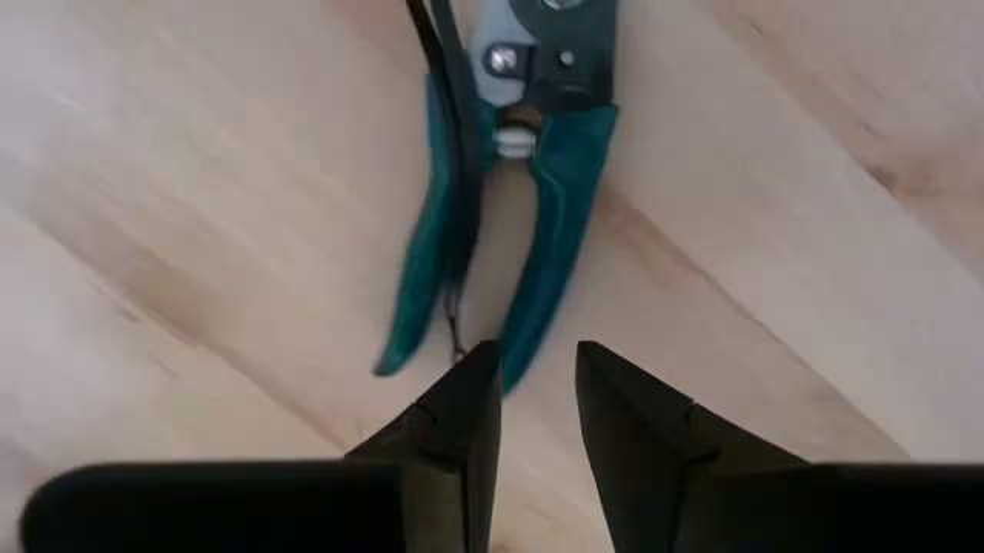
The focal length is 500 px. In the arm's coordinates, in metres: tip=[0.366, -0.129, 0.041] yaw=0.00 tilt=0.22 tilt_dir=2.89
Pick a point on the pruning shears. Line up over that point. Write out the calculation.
Pruning shears: at (563, 205)
Going straight down, the gripper lands at: (560, 306)
Error right in the image ≈ 0.000 m
Error up in the image ≈ 0.030 m
Image right, in the arm's axes = (cos(yaw), sin(yaw)) = (cos(0.00), sin(0.00)) = (1.000, 0.000)
Image up, in the arm's axes = (-sin(yaw), cos(yaw)) = (0.000, 1.000)
Move = error right × image right + error up × image up = 0.000 × (1.000, 0.000) + 0.030 × (0.000, 1.000) = (0.000, 0.030) m
New position = tip + move = (0.366, -0.129) + (0.000, 0.030) = (0.366, -0.099) m
Length of the move = √(0.000² + 0.030²) = 0.030 m
Lined up already (within 0.02 m)? 0.030 ≥ 0.02, so no
